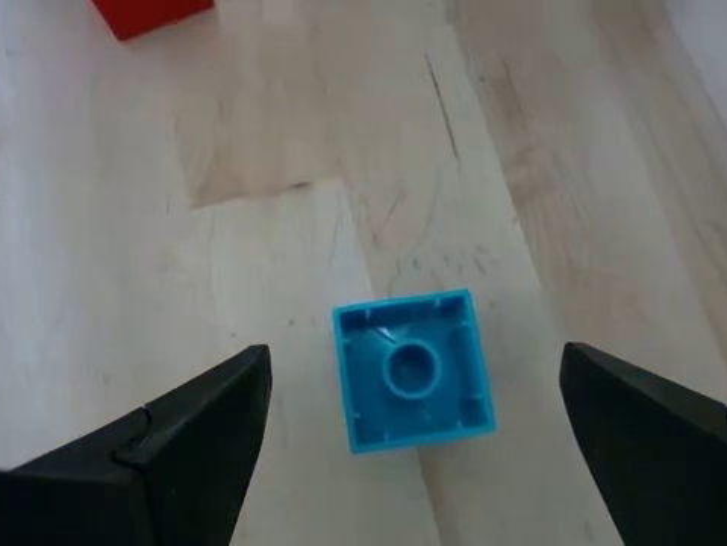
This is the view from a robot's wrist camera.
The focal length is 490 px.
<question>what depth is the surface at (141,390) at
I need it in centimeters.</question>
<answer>12.6 cm.</answer>
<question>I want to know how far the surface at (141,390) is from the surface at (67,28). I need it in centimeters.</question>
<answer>11.2 cm.</answer>
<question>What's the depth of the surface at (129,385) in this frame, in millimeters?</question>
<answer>126 mm.</answer>
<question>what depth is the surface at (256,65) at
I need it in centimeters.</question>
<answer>14.9 cm.</answer>
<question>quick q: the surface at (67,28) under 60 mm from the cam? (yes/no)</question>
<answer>No.</answer>
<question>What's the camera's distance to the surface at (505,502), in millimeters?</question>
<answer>121 mm.</answer>
